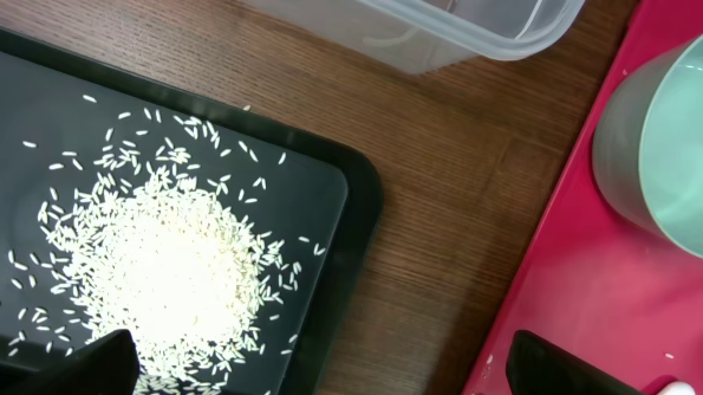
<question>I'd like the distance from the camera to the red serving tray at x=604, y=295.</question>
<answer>About 243 mm</answer>
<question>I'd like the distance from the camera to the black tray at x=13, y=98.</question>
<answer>About 190 mm</answer>
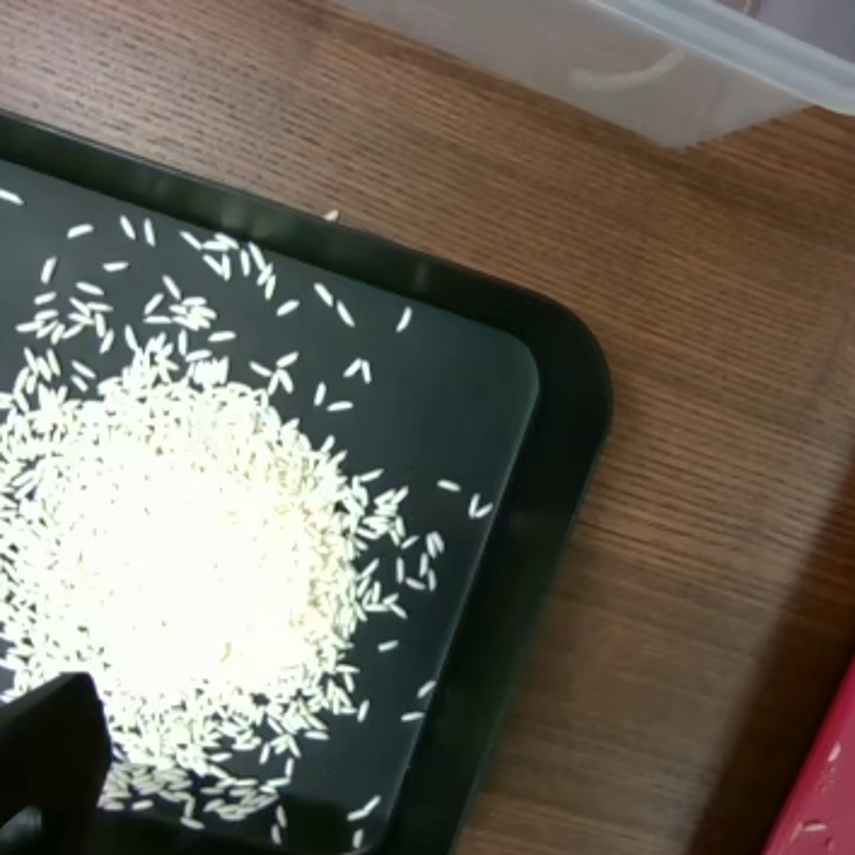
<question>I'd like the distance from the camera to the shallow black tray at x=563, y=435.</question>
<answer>About 214 mm</answer>
